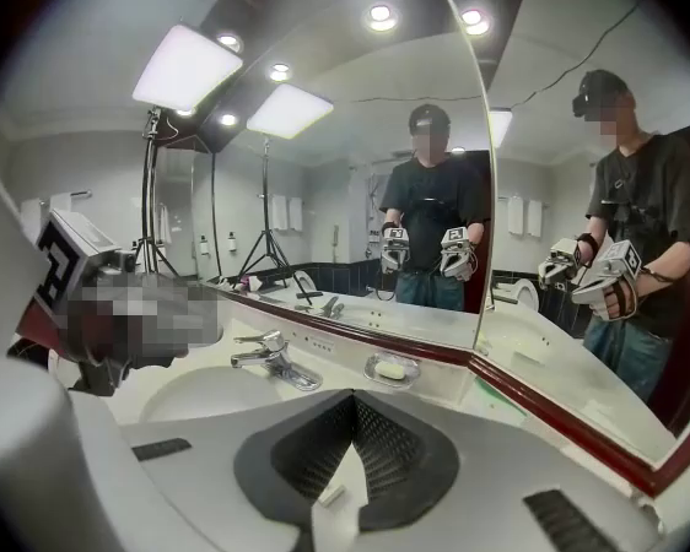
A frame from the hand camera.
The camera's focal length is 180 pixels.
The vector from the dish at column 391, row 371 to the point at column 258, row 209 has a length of 6 feet.
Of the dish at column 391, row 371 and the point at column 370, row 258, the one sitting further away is the point at column 370, row 258.
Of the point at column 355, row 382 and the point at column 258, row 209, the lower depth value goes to the point at column 355, row 382.
